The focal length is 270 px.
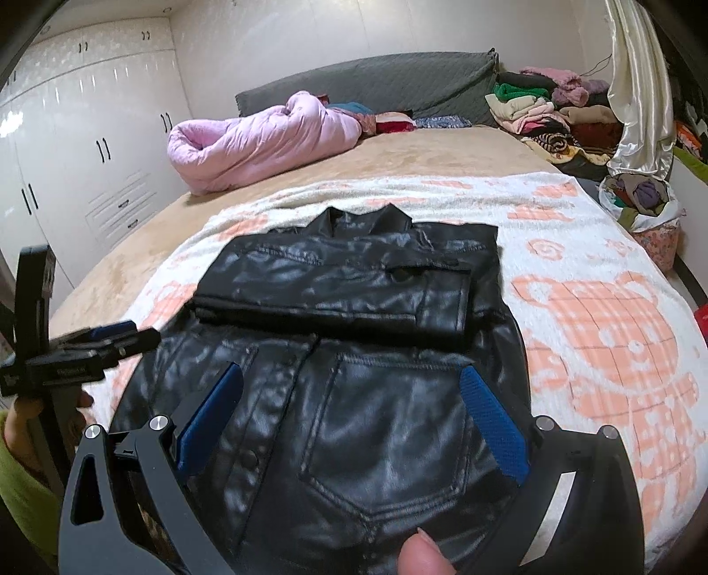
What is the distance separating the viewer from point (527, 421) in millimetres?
67

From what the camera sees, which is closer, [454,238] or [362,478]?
[362,478]

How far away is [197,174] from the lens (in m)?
0.97

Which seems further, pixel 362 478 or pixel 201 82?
pixel 201 82

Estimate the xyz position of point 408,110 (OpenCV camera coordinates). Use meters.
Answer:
(0.402, -1.294, 1.613)

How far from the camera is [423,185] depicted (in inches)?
23.28

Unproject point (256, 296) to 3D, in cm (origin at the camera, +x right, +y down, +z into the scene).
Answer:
(-11.8, 0.8, 32.3)

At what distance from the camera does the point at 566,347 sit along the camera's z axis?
8.28 inches

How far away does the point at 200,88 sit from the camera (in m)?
1.87

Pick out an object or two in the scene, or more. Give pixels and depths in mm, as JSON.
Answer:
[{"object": "black leather jacket", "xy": [354, 335], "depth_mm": 277}, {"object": "grey headboard", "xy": [375, 84], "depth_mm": 1576}]

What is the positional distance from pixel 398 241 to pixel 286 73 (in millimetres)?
2347

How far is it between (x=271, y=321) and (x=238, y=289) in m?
0.07

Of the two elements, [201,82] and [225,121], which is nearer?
[225,121]

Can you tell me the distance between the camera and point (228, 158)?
0.94 metres

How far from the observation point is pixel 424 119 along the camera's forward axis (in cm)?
158.3

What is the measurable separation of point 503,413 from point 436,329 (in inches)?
6.75

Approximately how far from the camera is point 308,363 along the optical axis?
0.26 metres

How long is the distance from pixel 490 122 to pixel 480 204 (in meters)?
1.59
